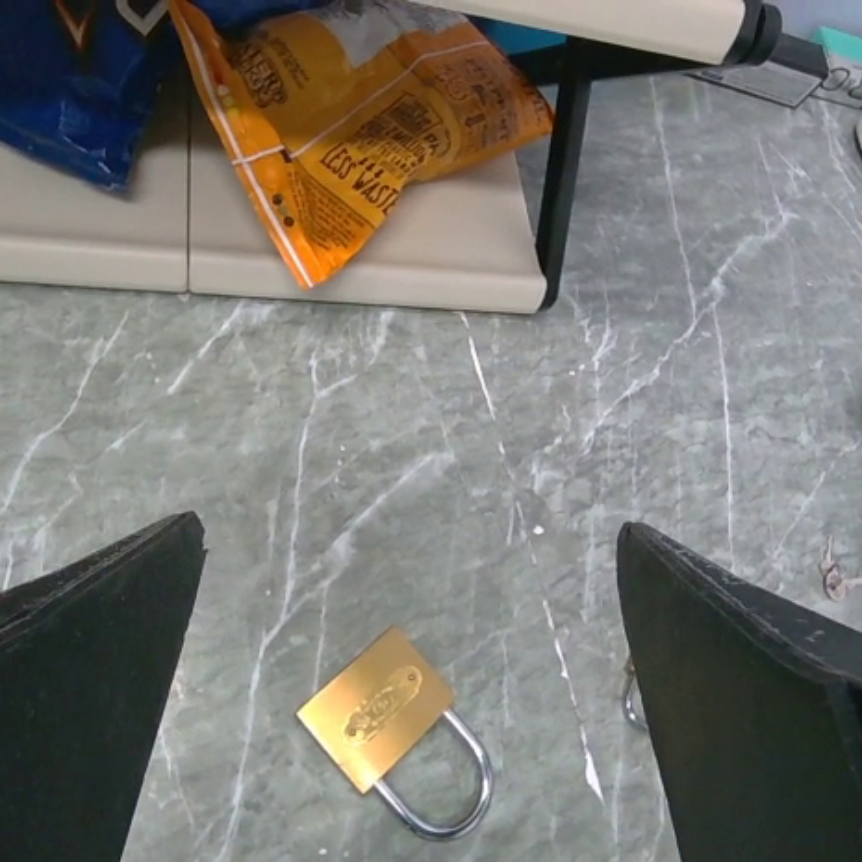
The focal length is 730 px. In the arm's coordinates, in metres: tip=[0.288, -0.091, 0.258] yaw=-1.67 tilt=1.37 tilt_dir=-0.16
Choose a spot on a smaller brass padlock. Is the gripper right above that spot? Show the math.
Smaller brass padlock: pixel (373, 712)
Spot straight below the gripper: (272, 705)
Error right in the picture ≈ 0.048 m
Error up in the picture ≈ -0.003 m
Picture right, in the arm's axes = (cos(yaw), sin(yaw)) = (cos(-1.67), sin(-1.67)) = (-0.099, -0.995)
Picture up, in the arm's axes = (-sin(yaw), cos(yaw)) = (0.995, -0.099)
Move = error right × picture right + error up × picture up = 0.048 × (-0.099, -0.995) + (-0.003) × (0.995, -0.099) = (-0.008, -0.047) m
New position = tip + move = (0.288, -0.091) + (-0.008, -0.047) = (0.280, -0.138) m
Distance to move = √((-0.008)² + (-0.047)²) = 0.048 m
Lined up (within 0.02 m)? 0.048 ≥ 0.02, so no
